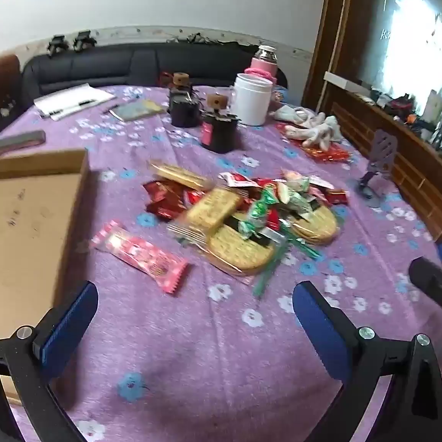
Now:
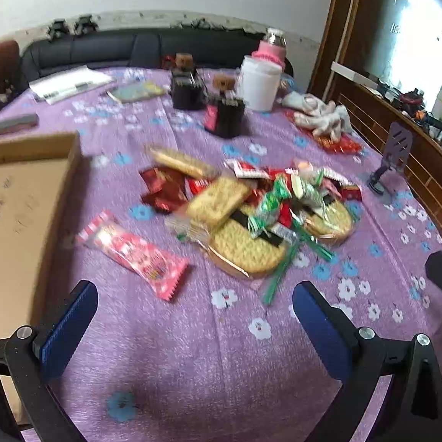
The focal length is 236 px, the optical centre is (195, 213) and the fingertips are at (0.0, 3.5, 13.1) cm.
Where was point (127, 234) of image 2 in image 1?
[134, 238]
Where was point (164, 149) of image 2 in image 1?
[164, 164]
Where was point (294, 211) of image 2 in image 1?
[281, 215]
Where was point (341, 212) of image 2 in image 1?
[327, 216]
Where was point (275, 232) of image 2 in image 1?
[264, 234]
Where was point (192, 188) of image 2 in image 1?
[190, 198]
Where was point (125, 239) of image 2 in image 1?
[133, 242]
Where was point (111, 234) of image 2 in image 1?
[121, 238]
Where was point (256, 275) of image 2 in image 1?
[247, 272]
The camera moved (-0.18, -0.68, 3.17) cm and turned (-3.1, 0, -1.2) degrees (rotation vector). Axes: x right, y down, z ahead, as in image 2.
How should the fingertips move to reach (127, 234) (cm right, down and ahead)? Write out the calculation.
In image 1: (134, 238)
Lens distortion: small
Corrected for the turn = (134, 238) rotated by (3.1, 0, 1.2) degrees = (134, 224)
Parallax in y = 224 - 234 = -10 px
Pixels from centre = 224 - 213 = 11 px
Depth = (focal length * move down - pixels from centre * move ahead) / parallax = (236 * (-0.68) - 11 * 3.17) / (-10) = (-160.48 - 34.87) / (-10) = -195.35 / (-10) = 19.5 cm
Right of the camera: about -5.8 cm
Down from the camera: about 1.8 cm
Offset = (right, down, depth) - fingertips = (-5.8, 1.8, 19.5) - (0.0, 3.5, 13.1) = (-5.8, -1.7, 6.4) cm
Would the fingertips close on that exact spot? no
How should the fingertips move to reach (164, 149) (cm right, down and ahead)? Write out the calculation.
In image 1: (164, 164)
Lens distortion: small
Corrected for the turn = (164, 164) rotated by (3.1, 0, 1.2) degrees = (165, 150)
Parallax in x = 165 - 164 = 1 px, too small to triangulate
Depth: about 28.9 cm
Right of the camera: about -3.9 cm
Down from the camera: about -8.1 cm
Offset = (right, down, depth) - fingertips = (-3.9, -8.1, 28.9) - (0.0, 3.5, 13.1) = (-3.9, -11.6, 15.8) cm
Would the fingertips close on that exact spot? no
